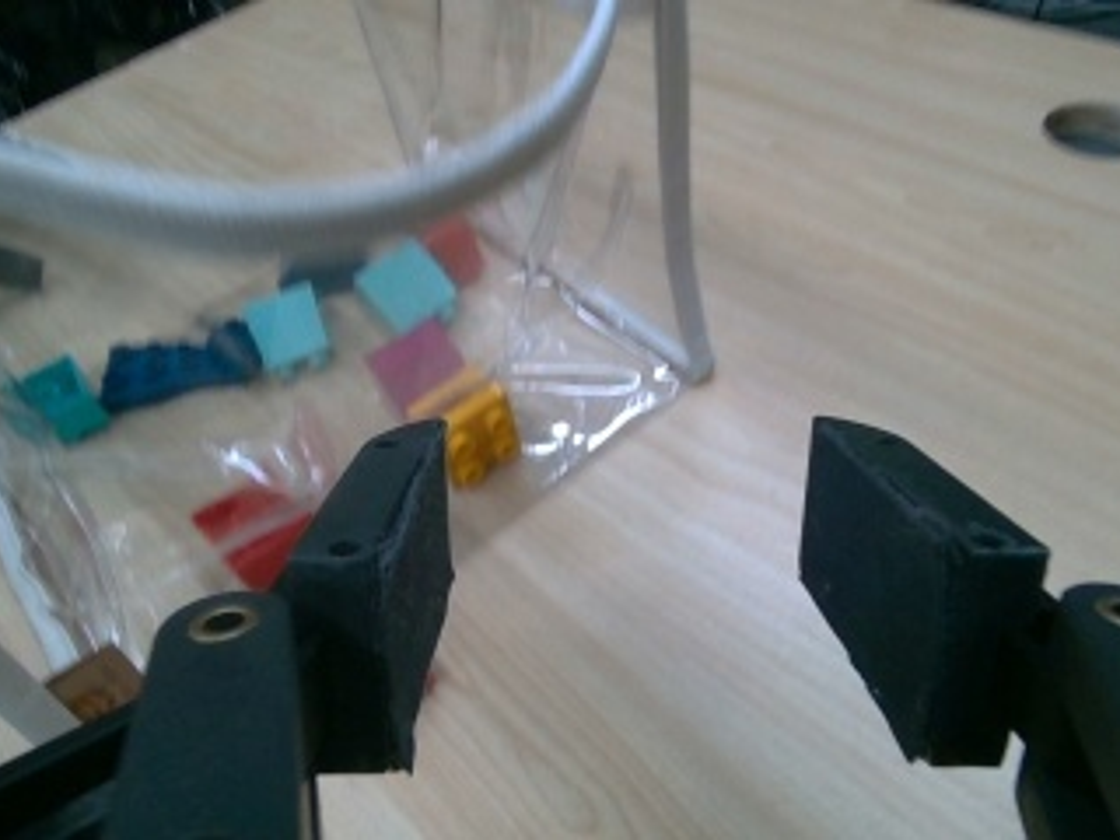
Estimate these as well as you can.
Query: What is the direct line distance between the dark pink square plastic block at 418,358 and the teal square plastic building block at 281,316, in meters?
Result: Approximately 0.093m.
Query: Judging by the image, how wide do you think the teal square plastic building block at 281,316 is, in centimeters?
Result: I'd estimate 2.9cm.
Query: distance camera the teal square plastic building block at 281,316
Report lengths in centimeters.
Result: Looks like 34.0cm.
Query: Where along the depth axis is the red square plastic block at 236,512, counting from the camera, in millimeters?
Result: Somewhere near 264mm.
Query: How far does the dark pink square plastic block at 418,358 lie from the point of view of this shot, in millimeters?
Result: It's 286mm away.
